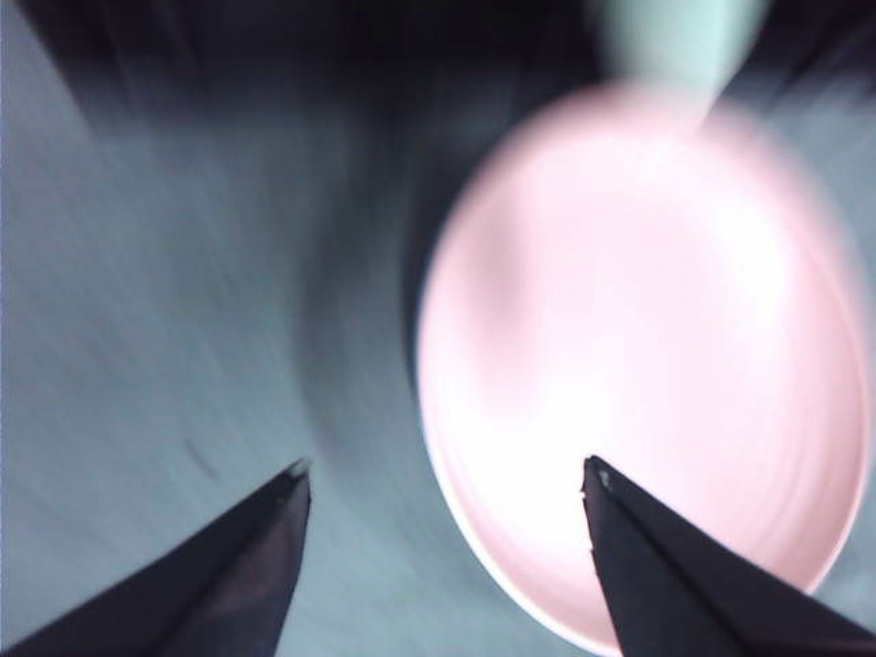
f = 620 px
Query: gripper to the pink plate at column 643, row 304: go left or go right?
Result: right
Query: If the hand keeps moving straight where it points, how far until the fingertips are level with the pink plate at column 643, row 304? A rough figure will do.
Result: 15 centimeters or so.
